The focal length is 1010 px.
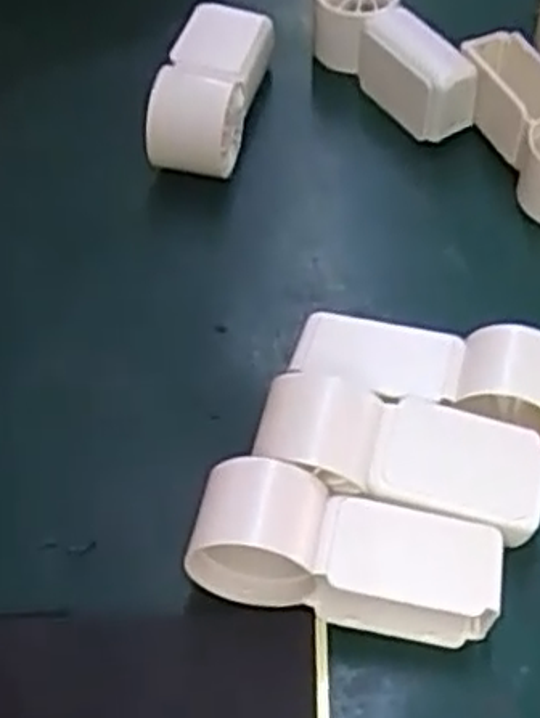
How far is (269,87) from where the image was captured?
18.90 inches

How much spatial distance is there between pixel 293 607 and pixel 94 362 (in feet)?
0.378

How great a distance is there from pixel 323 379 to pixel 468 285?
106 millimetres

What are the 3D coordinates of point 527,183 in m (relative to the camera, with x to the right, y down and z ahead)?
(0.107, -0.072, 0.413)

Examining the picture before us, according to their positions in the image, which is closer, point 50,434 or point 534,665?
point 534,665

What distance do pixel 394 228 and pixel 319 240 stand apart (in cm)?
3.1

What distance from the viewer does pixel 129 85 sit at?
0.428 meters

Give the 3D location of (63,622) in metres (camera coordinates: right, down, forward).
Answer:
(-0.061, 0.079, 0.307)

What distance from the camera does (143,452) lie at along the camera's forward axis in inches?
13.53

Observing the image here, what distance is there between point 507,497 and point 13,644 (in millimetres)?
157

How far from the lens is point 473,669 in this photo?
0.996ft

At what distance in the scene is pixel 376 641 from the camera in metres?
0.308

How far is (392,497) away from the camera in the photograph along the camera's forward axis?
12.15 inches

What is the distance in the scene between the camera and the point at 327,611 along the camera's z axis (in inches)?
12.13

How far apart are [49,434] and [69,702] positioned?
0.291 feet

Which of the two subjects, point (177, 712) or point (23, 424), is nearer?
point (177, 712)

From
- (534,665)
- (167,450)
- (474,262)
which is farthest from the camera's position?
(474,262)

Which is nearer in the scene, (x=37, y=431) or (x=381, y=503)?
(x=381, y=503)

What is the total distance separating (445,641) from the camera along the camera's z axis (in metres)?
0.306

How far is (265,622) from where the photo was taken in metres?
0.310

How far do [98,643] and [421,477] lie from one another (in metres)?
0.110

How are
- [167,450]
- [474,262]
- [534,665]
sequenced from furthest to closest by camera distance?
1. [474,262]
2. [167,450]
3. [534,665]

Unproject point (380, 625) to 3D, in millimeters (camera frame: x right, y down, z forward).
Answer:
(34, 82, 307)
